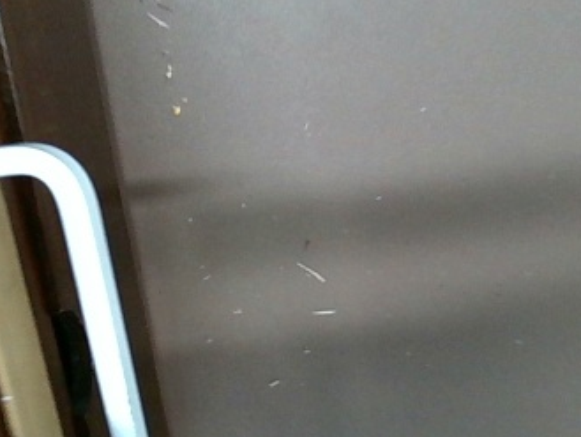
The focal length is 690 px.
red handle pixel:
Not in view
